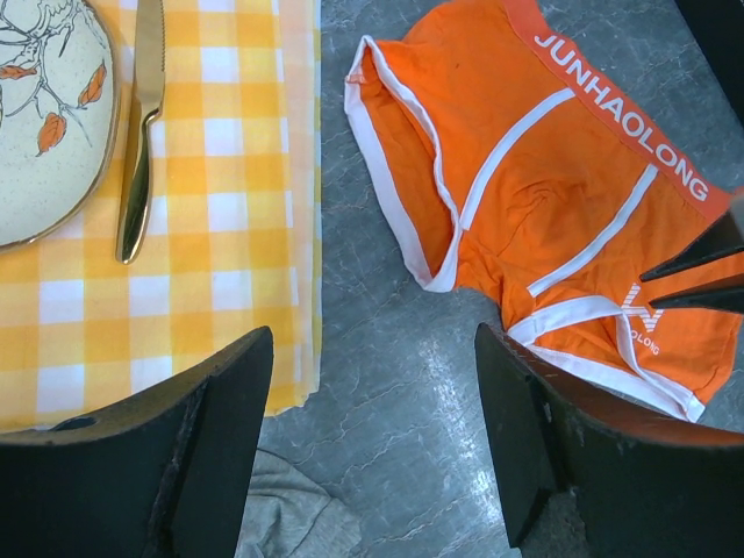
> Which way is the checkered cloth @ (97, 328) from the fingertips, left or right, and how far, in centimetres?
The lateral offset of the checkered cloth @ (97, 328) from the gripper fingertips is 17.2 cm left.
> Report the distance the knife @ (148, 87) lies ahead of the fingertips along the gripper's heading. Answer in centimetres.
Counting only the direction the gripper points, the knife @ (148, 87) is ahead of the jaw tips by 21.0 cm.
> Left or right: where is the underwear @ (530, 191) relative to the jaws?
The underwear @ (530, 191) lies to the gripper's right.
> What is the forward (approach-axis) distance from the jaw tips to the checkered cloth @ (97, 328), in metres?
The gripper's remaining advance to be level with the checkered cloth @ (97, 328) is 0.075 m.
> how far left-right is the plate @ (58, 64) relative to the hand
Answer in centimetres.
Seen from the wrist camera, the plate @ (58, 64) is offset from the fingertips by 20.0 cm left.
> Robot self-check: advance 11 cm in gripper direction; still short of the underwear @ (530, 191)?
Yes.
